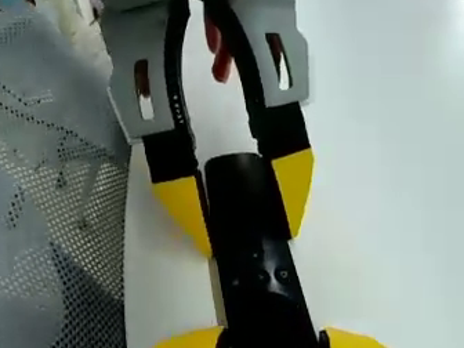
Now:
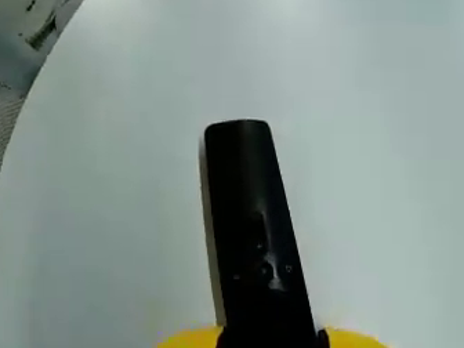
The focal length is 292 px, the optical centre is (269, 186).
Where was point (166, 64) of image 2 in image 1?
hidden
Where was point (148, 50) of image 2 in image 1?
hidden
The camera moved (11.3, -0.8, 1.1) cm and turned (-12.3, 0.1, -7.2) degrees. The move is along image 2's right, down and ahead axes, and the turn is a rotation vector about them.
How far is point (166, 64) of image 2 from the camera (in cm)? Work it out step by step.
Same point in image 1: hidden, so can't triangulate
Depth ≈ 20.1 cm
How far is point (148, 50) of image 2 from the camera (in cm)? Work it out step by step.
Same point in image 1: hidden, so can't triangulate
Depth ≈ 20.9 cm
